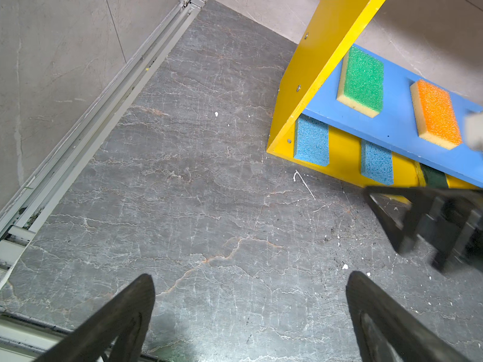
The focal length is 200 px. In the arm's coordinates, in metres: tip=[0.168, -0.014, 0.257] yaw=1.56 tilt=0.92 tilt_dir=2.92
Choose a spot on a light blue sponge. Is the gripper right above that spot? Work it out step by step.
Light blue sponge: at (311, 138)
Going straight down, the gripper lands at: (207, 275)
Gap right in the picture ~ 0.196 m
Gap up in the picture ~ 0.246 m
Picture right, in the arm's axes = (cos(yaw), sin(yaw)) = (cos(1.56), sin(1.56)) = (0.011, 1.000)
Picture up, in the arm's axes = (-sin(yaw), cos(yaw)) = (-1.000, 0.011)
Move = gap right * picture right + gap up * picture up = 0.196 * (0.011, 1.000) + 0.246 * (-1.000, 0.011) = (-0.244, 0.199) m
New position = tip + move = (0.168, -0.014) + (-0.244, 0.199) = (-0.076, 0.185) m
Distance to move = sqrt((-0.244)**2 + 0.199**2) = 0.315 m
Lined up (within 0.02 m)? 0.315 >= 0.02, so no
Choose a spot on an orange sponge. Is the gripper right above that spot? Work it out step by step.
Orange sponge: at (438, 128)
Going straight down, the gripper lands at: (207, 275)
Gap right in the picture ~ 0.351 m
Gap up in the picture ~ 0.207 m
Picture right, in the arm's axes = (cos(yaw), sin(yaw)) = (cos(1.56), sin(1.56)) = (0.011, 1.000)
Picture up, in the arm's axes = (-sin(yaw), cos(yaw)) = (-1.000, 0.011)
Move = gap right * picture right + gap up * picture up = 0.351 * (0.011, 1.000) + 0.207 * (-1.000, 0.011) = (-0.203, 0.353) m
New position = tip + move = (0.168, -0.014) + (-0.203, 0.353) = (-0.035, 0.339) m
Distance to move = sqrt((-0.203)**2 + 0.353**2) = 0.407 m
Lined up (within 0.02 m)? 0.407 >= 0.02, so no
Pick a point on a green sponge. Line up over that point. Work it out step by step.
Green sponge: at (359, 94)
Going straight down, the gripper lands at: (207, 275)
Gap right in the picture ~ 0.200 m
Gap up in the picture ~ 0.238 m
Picture right, in the arm's axes = (cos(yaw), sin(yaw)) = (cos(1.56), sin(1.56)) = (0.011, 1.000)
Picture up, in the arm's axes = (-sin(yaw), cos(yaw)) = (-1.000, 0.011)
Move = gap right * picture right + gap up * picture up = 0.200 * (0.011, 1.000) + 0.238 * (-1.000, 0.011) = (-0.236, 0.203) m
New position = tip + move = (0.168, -0.014) + (-0.236, 0.203) = (-0.068, 0.189) m
Distance to move = sqrt((-0.236)**2 + 0.203**2) = 0.311 m
Lined up before the move (within 0.02 m)? 0.311 >= 0.02, so no
